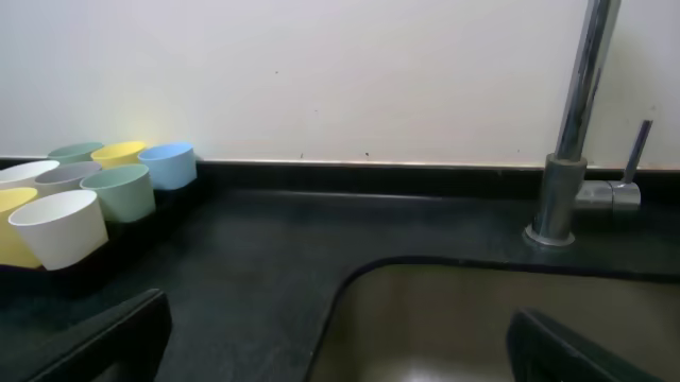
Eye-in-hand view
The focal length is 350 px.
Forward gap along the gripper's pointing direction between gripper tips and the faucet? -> 24.7 cm more.
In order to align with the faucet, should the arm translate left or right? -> Right, as far as I can tell.
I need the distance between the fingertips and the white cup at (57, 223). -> roughly 35.4 cm
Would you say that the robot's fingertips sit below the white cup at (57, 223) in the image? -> Yes.
